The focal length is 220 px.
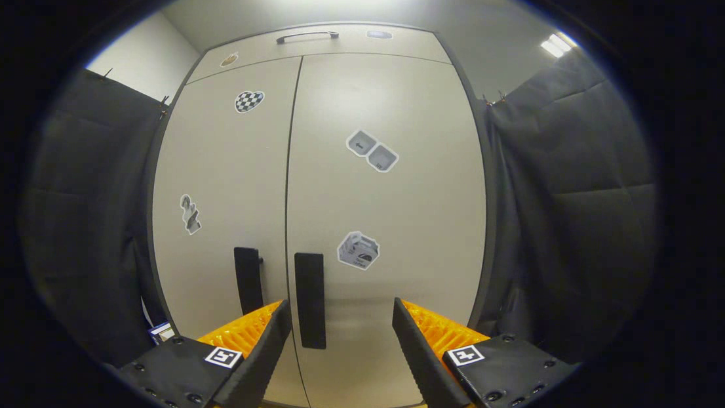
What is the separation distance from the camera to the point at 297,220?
0.25m

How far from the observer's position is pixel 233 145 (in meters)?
0.24

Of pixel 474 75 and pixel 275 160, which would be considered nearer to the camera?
pixel 275 160

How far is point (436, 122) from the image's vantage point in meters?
0.28

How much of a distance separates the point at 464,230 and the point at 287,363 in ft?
1.23

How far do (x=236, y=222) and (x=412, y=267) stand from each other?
0.25 meters

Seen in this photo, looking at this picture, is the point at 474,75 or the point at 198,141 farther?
the point at 474,75

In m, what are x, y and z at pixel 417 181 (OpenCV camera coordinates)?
(0.074, -0.035, 0.274)

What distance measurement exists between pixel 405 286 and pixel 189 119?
0.45 m

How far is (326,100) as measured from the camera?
0.26 m

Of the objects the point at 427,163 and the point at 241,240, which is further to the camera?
the point at 427,163

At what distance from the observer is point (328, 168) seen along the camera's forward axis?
0.856 feet

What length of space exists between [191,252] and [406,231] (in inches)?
12.28

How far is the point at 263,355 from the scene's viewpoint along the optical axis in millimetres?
71

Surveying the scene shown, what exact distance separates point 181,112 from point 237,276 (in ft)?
1.06

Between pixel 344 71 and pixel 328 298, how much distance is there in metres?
0.38

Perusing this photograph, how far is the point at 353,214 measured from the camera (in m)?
0.26

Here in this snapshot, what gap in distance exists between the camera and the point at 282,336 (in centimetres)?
11.0

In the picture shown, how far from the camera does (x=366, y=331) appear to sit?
26.3 centimetres

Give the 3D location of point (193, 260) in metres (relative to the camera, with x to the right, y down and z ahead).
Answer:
(-0.245, 0.091, 0.223)

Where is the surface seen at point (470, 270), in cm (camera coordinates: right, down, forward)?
(16.5, 10.9, 27.0)

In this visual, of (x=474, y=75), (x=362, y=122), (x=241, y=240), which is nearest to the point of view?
(x=241, y=240)

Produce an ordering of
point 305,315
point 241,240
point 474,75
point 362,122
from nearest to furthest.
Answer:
point 305,315 → point 241,240 → point 362,122 → point 474,75
